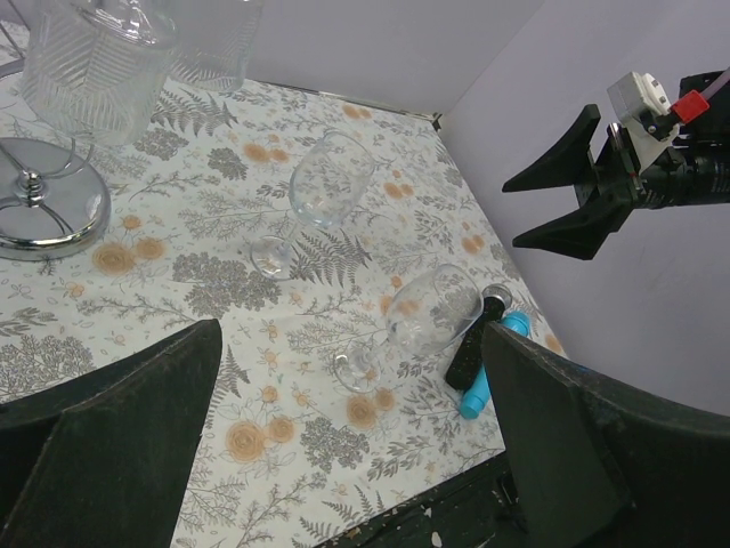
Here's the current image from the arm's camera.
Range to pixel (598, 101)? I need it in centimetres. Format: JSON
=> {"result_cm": 81.9}
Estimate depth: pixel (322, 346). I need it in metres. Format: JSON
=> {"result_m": 0.557}
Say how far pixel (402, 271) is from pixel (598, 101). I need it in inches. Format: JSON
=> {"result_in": 19.8}
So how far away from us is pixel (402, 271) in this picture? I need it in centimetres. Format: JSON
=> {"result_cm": 71.4}
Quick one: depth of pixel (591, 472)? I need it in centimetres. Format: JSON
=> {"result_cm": 8.2}
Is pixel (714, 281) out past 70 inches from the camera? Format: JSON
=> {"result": false}
